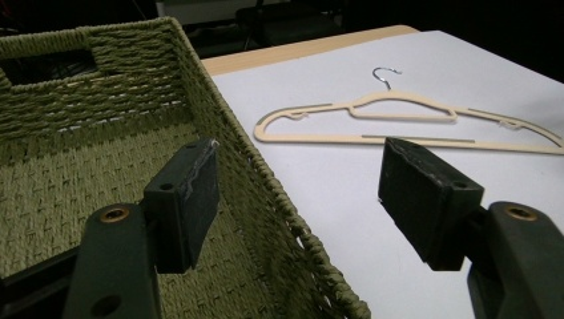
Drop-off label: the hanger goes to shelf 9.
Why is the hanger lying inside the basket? It isn't in the basket; the hanger is lying on the white surface beside it.
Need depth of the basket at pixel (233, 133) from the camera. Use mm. roughly 200 mm
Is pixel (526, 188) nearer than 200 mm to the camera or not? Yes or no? no
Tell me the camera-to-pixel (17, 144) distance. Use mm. roughly 326 mm
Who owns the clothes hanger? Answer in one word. Unknown
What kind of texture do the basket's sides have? A woven, rope-like texture
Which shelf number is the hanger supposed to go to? Shelf 9
